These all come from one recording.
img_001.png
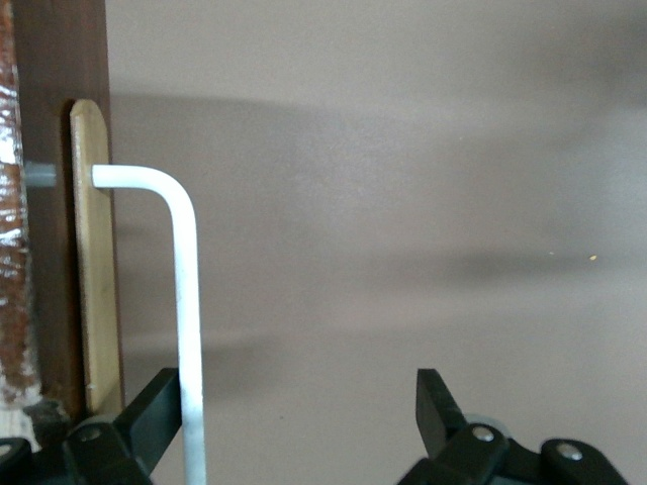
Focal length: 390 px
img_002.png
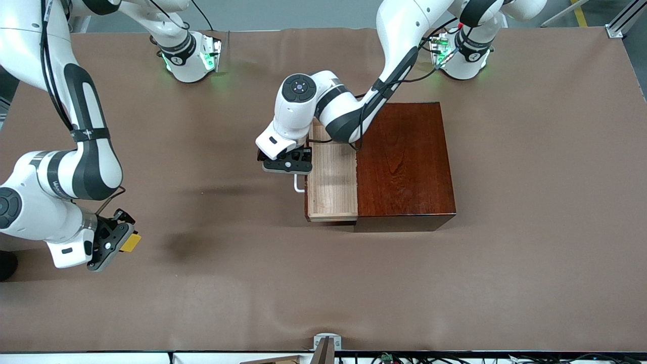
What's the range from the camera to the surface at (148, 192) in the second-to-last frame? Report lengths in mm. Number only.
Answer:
270
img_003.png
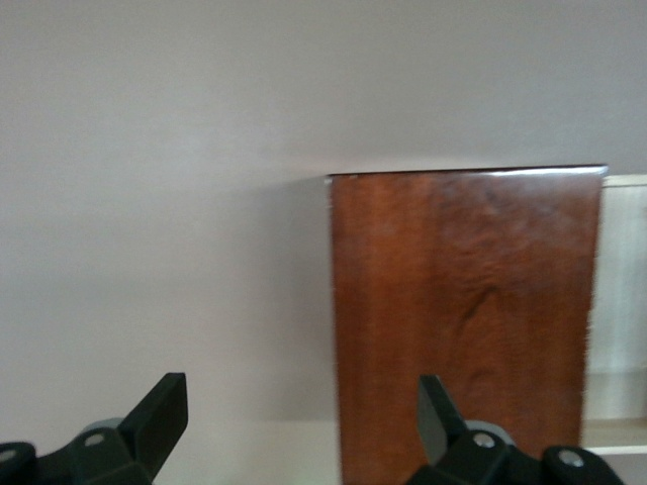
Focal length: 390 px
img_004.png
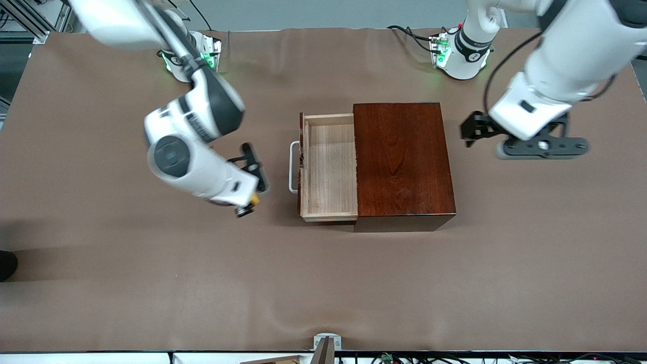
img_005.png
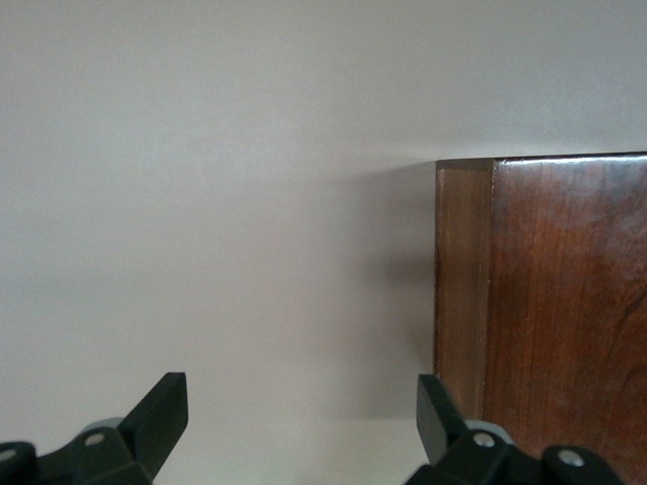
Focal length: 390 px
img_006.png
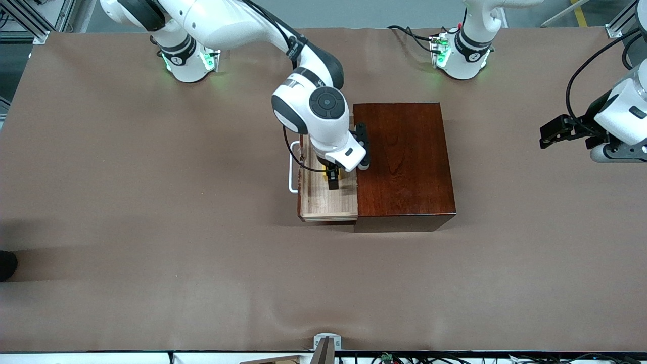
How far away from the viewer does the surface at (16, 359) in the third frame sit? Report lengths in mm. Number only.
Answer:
668
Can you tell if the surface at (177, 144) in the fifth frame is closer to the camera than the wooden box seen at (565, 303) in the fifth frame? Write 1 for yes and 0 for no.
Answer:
0
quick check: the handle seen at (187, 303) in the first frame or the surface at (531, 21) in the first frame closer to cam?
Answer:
handle seen at (187, 303) in the first frame
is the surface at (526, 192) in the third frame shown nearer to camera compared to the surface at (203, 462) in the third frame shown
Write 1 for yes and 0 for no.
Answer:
1
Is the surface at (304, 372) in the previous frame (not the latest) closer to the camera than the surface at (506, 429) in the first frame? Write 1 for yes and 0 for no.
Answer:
0
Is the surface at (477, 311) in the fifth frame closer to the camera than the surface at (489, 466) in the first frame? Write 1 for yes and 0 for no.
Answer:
0
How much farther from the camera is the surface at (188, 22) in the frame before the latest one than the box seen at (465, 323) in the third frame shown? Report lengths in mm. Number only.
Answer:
134
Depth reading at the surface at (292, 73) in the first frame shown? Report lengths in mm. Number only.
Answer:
287
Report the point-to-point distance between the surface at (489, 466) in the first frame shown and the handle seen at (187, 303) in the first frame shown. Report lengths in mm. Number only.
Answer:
95
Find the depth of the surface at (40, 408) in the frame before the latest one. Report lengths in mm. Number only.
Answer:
652
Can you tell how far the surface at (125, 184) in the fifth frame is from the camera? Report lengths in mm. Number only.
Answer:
574
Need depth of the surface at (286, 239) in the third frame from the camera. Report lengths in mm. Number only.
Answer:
605
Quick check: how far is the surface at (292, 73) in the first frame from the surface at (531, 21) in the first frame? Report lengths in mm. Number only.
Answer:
214
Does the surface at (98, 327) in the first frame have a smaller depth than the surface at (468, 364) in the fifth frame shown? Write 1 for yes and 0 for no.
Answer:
1
